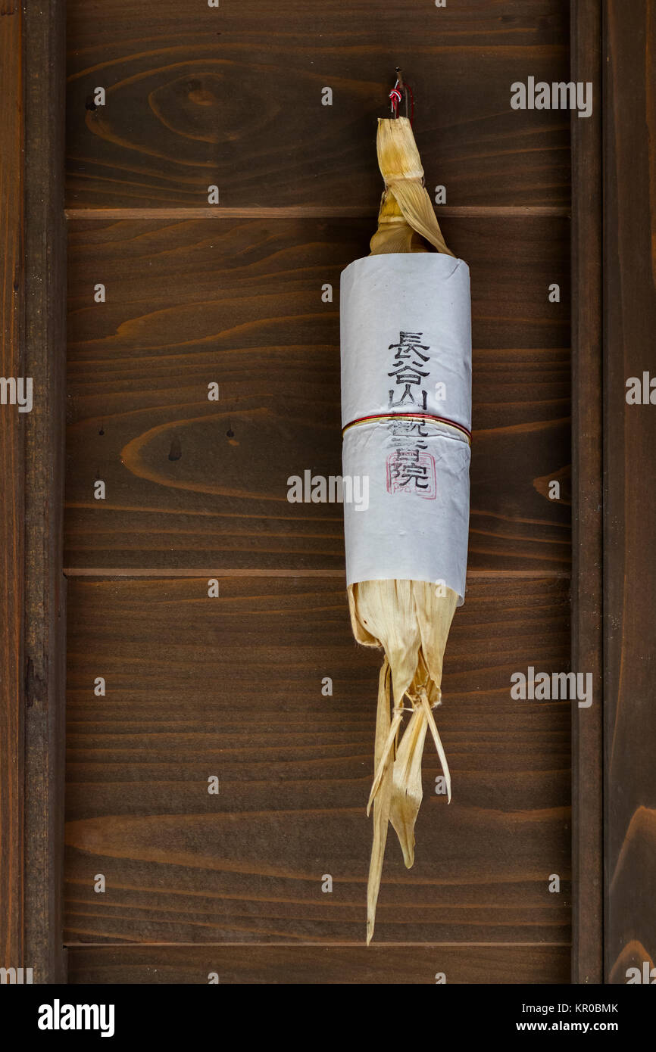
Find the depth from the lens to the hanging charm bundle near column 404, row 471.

44.1 centimetres

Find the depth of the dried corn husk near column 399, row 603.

44.6 centimetres

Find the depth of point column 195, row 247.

49.6 centimetres

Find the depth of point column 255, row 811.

48.8 centimetres

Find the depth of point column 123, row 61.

49.5 centimetres

